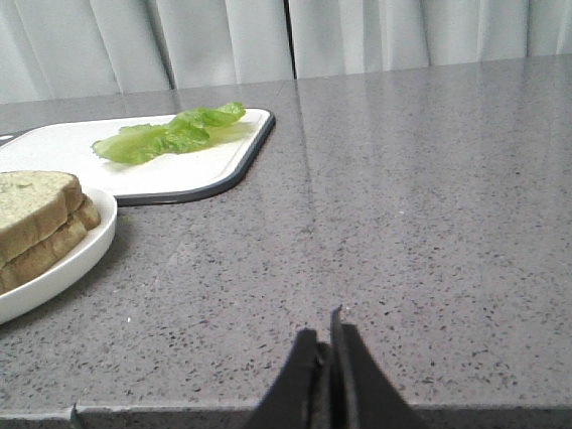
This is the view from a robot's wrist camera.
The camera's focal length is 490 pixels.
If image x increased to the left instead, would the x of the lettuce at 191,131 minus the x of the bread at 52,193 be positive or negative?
Negative
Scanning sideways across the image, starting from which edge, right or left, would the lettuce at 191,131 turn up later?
Right
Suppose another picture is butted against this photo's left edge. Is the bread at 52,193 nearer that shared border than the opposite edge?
Yes
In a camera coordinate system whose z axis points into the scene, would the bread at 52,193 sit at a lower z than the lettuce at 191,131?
Yes
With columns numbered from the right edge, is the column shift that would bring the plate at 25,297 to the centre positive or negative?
Negative
